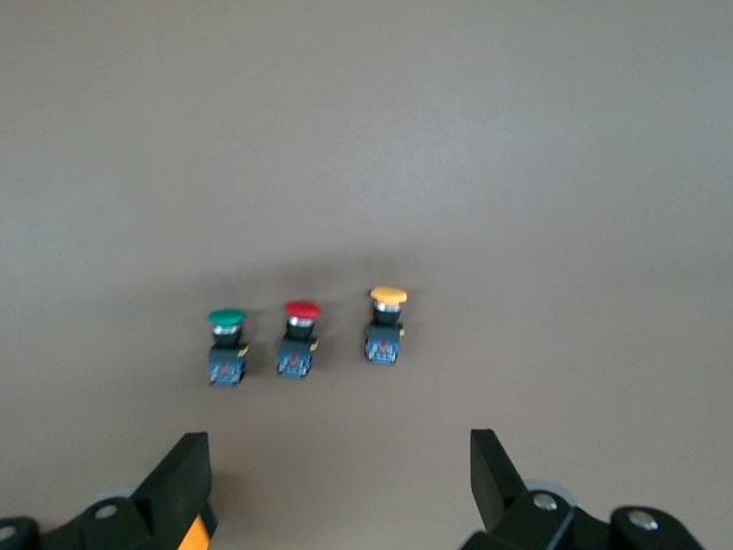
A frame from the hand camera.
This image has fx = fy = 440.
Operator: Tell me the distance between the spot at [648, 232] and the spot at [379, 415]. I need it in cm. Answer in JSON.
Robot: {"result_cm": 36.5}
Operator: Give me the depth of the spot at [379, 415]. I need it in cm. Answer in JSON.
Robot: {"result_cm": 51.5}
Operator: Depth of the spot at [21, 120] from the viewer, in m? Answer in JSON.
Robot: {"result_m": 0.461}
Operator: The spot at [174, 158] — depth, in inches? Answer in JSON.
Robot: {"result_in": 18.4}
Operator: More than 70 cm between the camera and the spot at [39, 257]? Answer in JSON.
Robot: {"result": false}
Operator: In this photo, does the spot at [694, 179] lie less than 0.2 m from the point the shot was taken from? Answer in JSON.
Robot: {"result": false}
